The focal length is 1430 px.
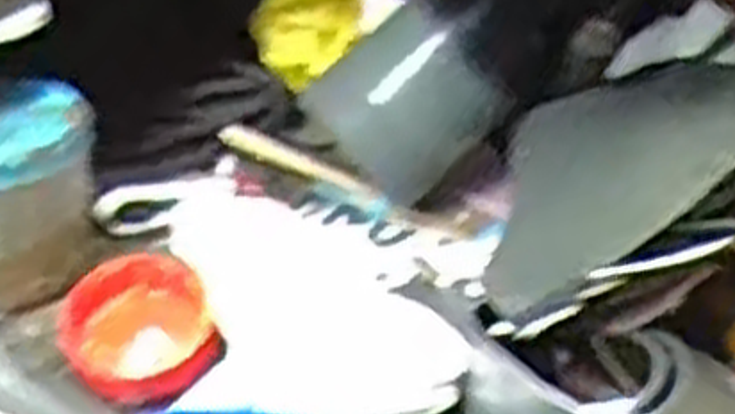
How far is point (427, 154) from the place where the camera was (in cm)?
76.8

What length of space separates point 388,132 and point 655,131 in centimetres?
15.9

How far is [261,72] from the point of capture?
0.87 meters

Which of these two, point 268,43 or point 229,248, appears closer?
point 229,248

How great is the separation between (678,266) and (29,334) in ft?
0.97

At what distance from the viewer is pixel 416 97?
751 millimetres

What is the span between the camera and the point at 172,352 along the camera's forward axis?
2.247 feet

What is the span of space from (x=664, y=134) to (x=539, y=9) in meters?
0.17

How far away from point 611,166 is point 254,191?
0.21 meters

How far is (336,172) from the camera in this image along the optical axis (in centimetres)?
83.5

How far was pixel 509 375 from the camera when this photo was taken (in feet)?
1.91

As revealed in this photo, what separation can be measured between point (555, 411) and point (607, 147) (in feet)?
0.59

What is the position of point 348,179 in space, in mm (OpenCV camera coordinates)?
(-11, -16, 833)

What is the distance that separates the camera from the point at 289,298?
28.35 inches

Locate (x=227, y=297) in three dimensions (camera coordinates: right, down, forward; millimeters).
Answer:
(-70, 45, 727)

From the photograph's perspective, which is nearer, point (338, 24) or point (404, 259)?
point (404, 259)

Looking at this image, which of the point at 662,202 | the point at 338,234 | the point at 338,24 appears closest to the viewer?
the point at 662,202

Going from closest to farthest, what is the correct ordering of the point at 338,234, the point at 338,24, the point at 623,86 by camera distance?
the point at 623,86
the point at 338,234
the point at 338,24

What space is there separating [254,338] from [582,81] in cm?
22.3

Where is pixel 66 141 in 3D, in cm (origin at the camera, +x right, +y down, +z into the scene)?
(-14.1, -3.1, 68.7)

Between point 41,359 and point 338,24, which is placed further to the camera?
point 338,24

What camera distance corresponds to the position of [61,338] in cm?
64.9

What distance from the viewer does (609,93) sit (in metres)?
0.74
